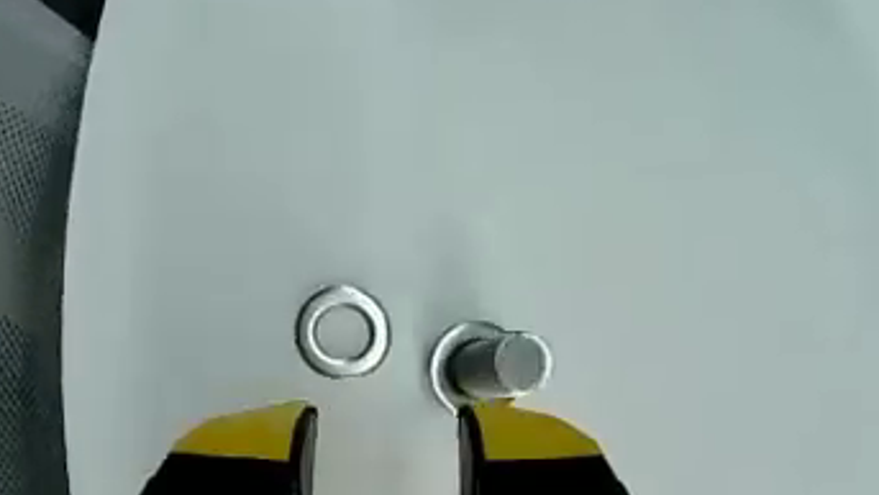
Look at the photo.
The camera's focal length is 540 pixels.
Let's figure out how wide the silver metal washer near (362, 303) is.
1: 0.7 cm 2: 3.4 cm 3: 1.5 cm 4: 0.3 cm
2: 3.4 cm
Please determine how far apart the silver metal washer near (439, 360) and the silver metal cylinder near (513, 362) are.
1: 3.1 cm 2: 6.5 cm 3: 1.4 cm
2: 6.5 cm
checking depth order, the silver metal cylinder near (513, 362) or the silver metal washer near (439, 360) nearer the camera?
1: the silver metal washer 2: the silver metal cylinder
2: the silver metal cylinder
